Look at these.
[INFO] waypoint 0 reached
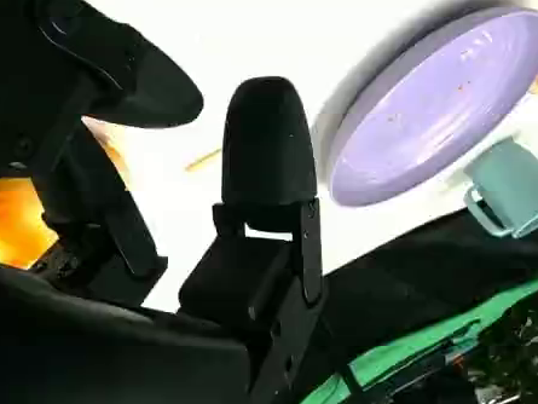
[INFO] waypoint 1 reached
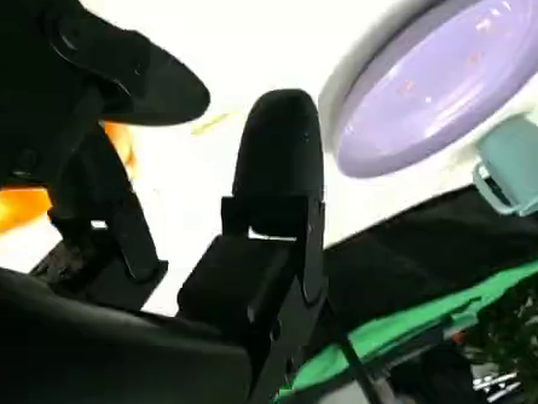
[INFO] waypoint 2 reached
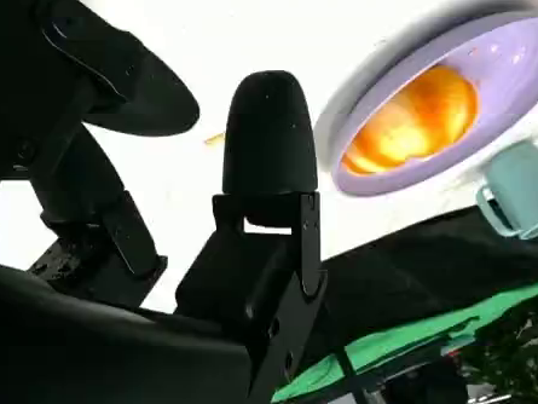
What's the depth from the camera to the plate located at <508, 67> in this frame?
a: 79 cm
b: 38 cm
b: 38 cm
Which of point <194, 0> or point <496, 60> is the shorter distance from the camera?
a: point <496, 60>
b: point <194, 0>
b: point <194, 0>
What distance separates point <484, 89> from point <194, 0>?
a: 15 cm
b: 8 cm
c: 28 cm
c: 28 cm
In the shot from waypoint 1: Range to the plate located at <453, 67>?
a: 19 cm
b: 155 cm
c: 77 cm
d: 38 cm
d: 38 cm
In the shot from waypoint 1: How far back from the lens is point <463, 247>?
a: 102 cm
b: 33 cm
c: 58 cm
a: 102 cm
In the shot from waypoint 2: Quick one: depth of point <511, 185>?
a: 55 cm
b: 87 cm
a: 55 cm
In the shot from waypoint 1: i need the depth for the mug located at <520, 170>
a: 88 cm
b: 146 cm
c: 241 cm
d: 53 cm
d: 53 cm
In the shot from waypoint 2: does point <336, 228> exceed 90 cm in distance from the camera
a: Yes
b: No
b: No
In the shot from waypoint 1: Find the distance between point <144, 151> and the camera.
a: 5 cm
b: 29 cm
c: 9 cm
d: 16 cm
b: 29 cm
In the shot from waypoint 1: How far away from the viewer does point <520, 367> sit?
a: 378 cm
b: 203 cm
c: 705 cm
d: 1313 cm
a: 378 cm
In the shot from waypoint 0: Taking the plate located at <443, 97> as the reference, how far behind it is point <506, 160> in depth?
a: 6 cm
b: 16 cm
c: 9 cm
b: 16 cm
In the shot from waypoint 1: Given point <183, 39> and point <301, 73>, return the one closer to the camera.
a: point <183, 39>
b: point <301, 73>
a: point <183, 39>
